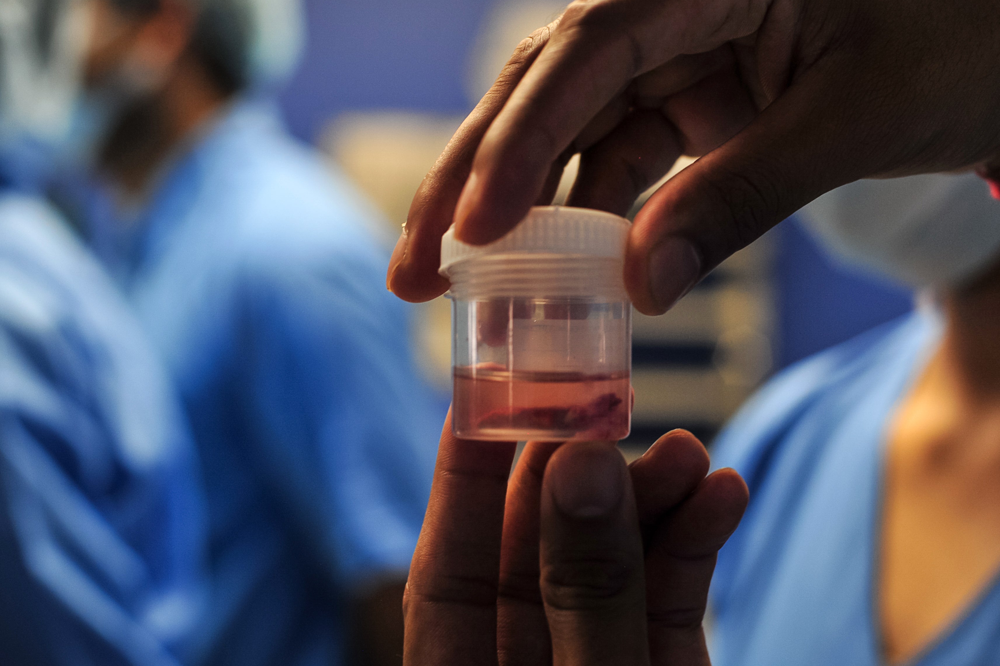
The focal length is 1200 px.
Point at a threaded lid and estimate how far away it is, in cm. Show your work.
Pixel: (548, 237)
Endpoints: (443, 249), (627, 227)
Apparent span = sqrt((627 - 443)**2 + (249 - 227)**2) = 185 px
Actual span ~ 4.7 cm
Depth = focal length * actual span / apparent span = 1200 * 4.7 / 185 = 30.5 cm
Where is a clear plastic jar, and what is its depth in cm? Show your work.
Pixel: (541, 330)
Endpoints: (534, 440), (551, 206)
Apparent span = sqrt((551 - 534)**2 + (440 - 206)**2) = 235 px
Actual span ~ 6.1 cm
Depth = focal length * actual span / apparent span = 1200 * 6.1 / 235 = 31.1 cm
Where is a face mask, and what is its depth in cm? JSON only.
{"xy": [915, 228], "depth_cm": 55.2}
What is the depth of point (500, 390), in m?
0.32
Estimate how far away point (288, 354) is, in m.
0.76
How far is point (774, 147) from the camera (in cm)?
28.3
